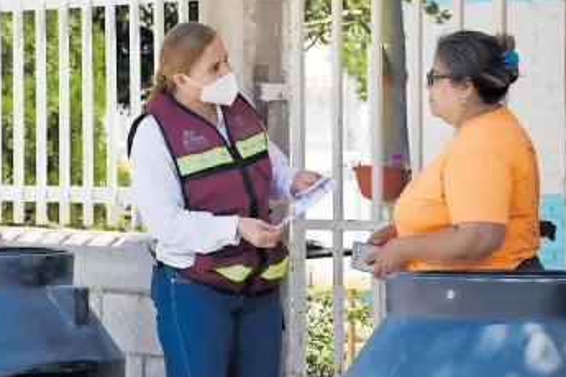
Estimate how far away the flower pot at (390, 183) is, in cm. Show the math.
Opposite edges: (355, 178), (408, 180)
Real size ~ 18.9 cm
Size in the image = sqrt((408 - 355)**2 + (180 - 178)**2) = 53 px
Focal length ~ 1790 px
Distance from the camera = focal length * real size / size in the image = 1790 * 18.9 / 53 = 638.3 cm
